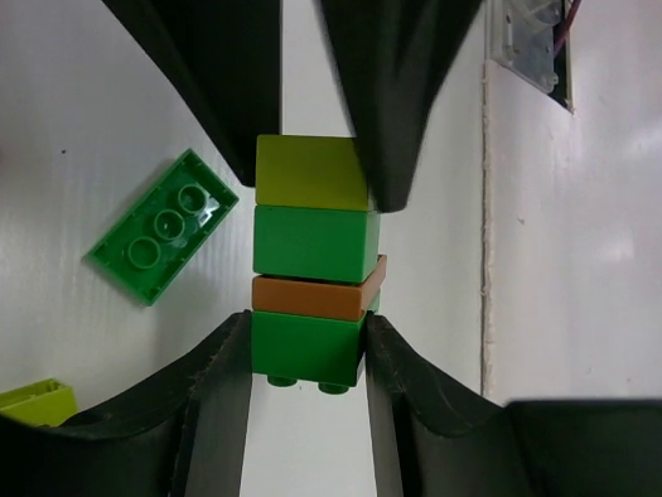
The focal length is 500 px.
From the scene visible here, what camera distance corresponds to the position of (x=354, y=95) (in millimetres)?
103

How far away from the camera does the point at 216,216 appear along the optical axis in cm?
22.4

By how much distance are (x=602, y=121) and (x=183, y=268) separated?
1.529 feet

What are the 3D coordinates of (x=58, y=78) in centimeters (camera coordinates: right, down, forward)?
(-10.9, -6.8, 19.9)

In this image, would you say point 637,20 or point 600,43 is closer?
point 600,43

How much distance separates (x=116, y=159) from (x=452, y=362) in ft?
0.781

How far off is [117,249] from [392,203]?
12.4 centimetres

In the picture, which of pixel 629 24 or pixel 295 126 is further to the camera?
pixel 629 24

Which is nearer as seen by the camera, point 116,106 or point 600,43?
point 116,106

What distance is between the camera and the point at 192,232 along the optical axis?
0.714 ft

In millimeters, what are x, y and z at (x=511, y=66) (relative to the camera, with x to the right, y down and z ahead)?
(146, -147, 403)

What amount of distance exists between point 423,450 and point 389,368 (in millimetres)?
42

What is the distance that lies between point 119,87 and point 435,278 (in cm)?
21.5

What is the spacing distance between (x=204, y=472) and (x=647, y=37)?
73.9 centimetres

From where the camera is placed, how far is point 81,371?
7.51 inches

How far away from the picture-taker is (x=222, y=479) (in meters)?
0.101

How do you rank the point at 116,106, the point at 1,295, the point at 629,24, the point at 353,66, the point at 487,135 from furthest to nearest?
the point at 629,24, the point at 487,135, the point at 116,106, the point at 1,295, the point at 353,66

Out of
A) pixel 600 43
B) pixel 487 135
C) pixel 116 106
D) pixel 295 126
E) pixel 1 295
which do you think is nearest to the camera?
pixel 1 295

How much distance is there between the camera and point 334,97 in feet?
0.950

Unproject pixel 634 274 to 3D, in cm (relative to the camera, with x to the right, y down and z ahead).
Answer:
(32.2, 2.7, 51.9)

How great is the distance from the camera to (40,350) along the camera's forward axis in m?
0.184

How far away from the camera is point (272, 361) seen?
0.141 metres

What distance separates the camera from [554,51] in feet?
1.473
